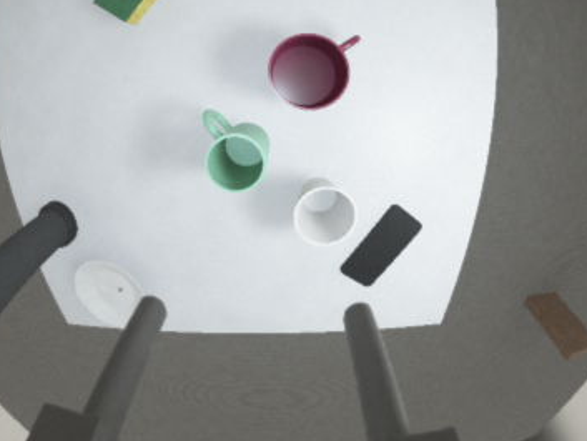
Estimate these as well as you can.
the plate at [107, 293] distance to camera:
0.51 m
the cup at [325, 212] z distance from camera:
0.45 m
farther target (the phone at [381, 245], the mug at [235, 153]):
the phone
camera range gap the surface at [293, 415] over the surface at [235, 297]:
1.46 m
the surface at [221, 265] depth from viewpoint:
0.49 m
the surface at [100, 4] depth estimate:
0.27 m
